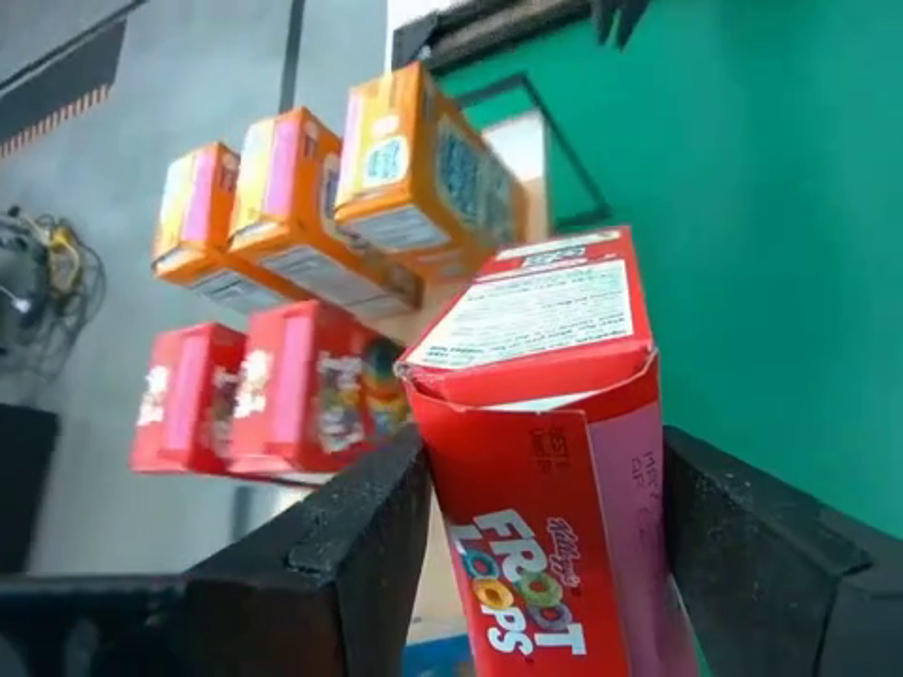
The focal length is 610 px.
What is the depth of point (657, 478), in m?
0.09
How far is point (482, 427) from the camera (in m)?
0.09
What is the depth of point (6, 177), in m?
3.13
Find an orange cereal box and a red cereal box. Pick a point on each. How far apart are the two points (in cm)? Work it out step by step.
Orange cereal box: at (194, 264), depth: about 32.1 cm
Red cereal box: at (529, 369), depth: about 8.5 cm
Offset across the image: about 16.7 cm
Depth offset = 32.1 - 8.5 = 23.6 cm
Straight-line distance = sqrt(offset across the image^2 + depth offset^2) = sqrt(16.7^2 + 23.6^2) = 28.9 cm
